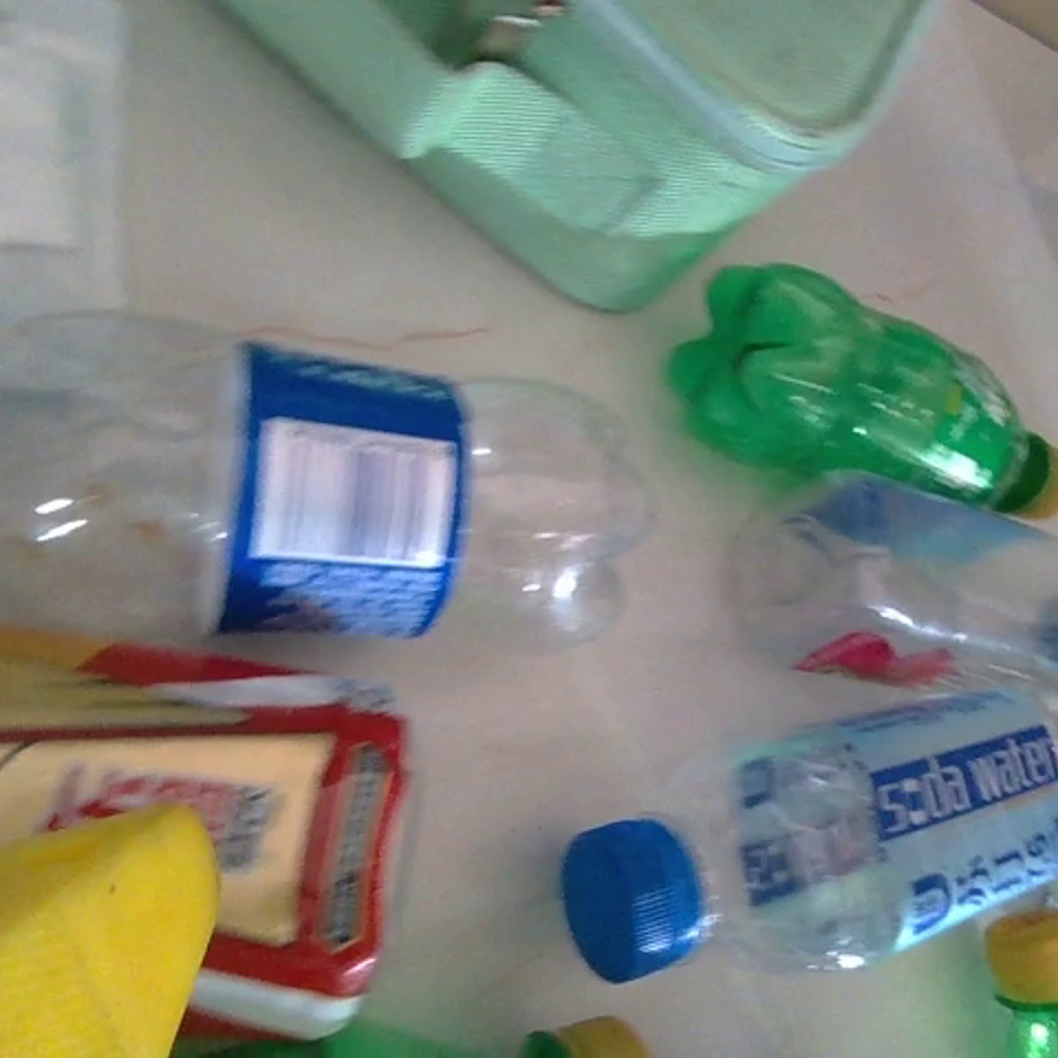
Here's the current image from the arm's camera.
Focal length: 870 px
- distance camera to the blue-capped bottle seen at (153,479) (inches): 5.5
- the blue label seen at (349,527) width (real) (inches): 1.5
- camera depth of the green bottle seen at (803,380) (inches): 9.7
